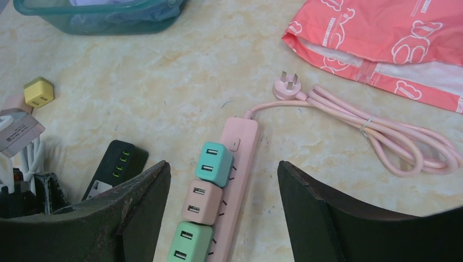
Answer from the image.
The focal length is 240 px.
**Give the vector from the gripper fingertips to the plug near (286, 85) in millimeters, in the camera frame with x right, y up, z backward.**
[78, 83, -169]

